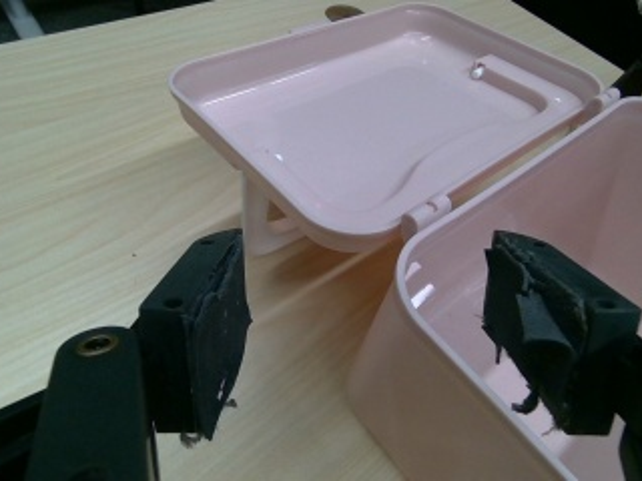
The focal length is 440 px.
From this vantage point, how far off is the point at (430, 103) (inches)? Just the number.
=> 10.8
What's nearer the camera in this picture, the point at (119, 365) or the point at (390, 23)?
=> point at (119, 365)
Length of the straight line joining the point at (368, 135) and the box @ (596, 211) (inches)? Just the number.
=> 6.6
